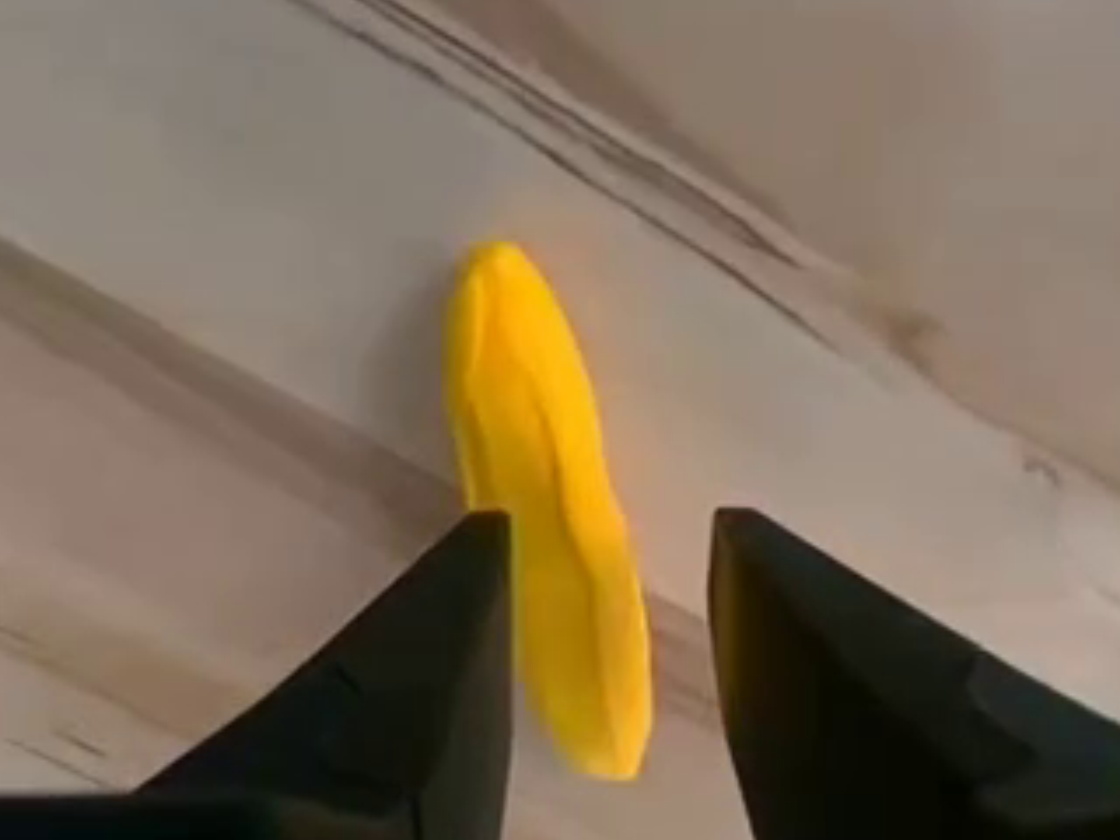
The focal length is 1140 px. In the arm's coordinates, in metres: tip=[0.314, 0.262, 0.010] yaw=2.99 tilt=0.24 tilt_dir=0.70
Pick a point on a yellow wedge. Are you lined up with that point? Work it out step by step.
Yellow wedge: pixel (544, 491)
Going straight down, the gripper lands at: (642, 466)
Gap right in the image ≈ -0.009 m
Gap up in the image ≈ 0.001 m
Image right, in the arm's axes = (cos(yaw), sin(yaw)) = (cos(2.99), sin(2.99)) = (-0.989, 0.151)
Image up, in the arm's axes = (-sin(yaw), cos(yaw)) = (-0.151, -0.989)
Move = gap right × image right + gap up × image up = -0.009 × (-0.989, 0.151) + 0.001 × (-0.151, -0.989) = (0.009, -0.002) m
New position = tip + move = (0.314, 0.262) + (0.009, -0.002) = (0.323, 0.260) m
Distance to move = √(0.009² + (-0.002)²) = 0.009 m
Lined up (within 0.02 m)? 0.009 < 0.02, so yes
